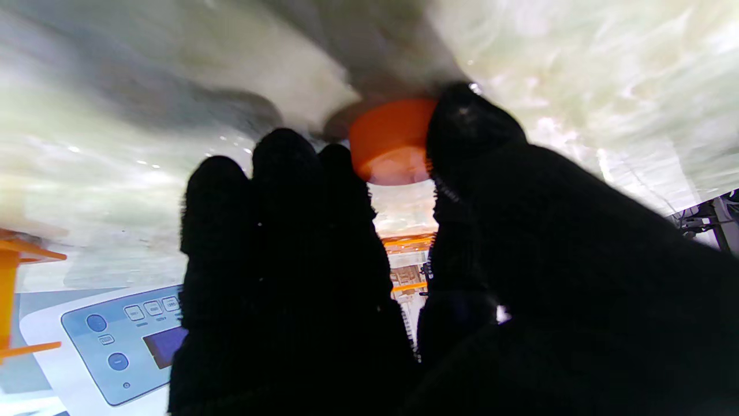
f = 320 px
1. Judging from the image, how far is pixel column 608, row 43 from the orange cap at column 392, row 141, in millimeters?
55 millimeters
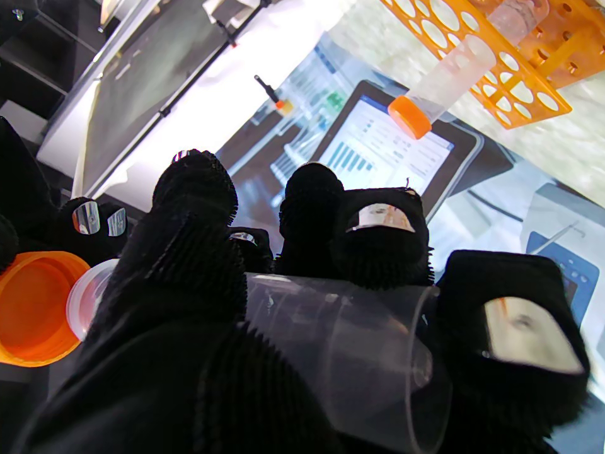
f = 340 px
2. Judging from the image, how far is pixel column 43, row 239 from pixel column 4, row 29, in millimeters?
88 millimeters
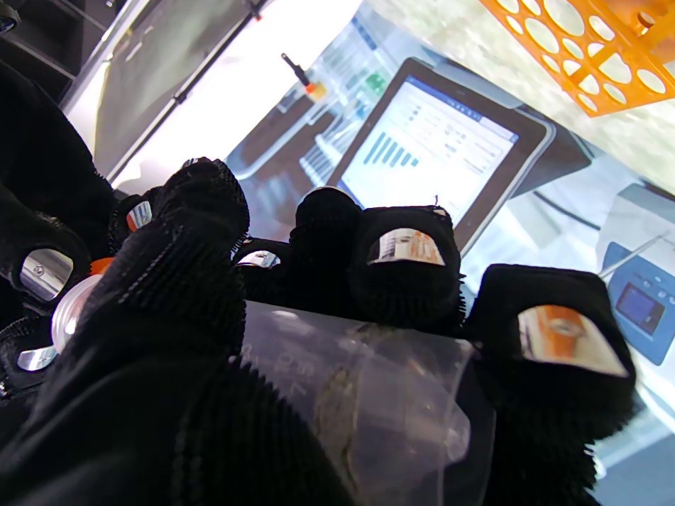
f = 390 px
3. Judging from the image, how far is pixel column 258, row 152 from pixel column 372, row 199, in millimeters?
441 millimeters
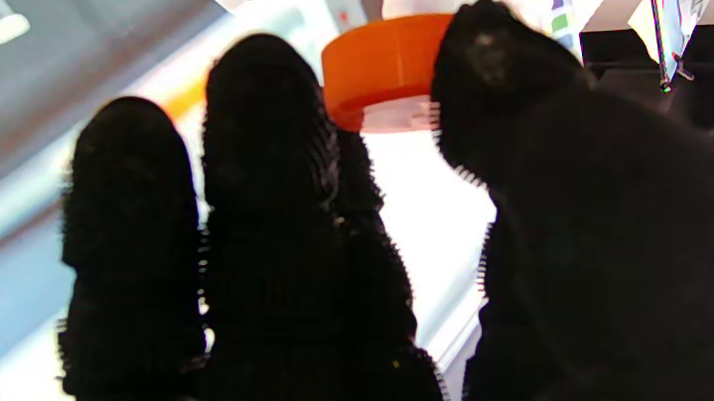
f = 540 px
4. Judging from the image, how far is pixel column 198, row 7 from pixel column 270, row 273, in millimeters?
617 millimeters
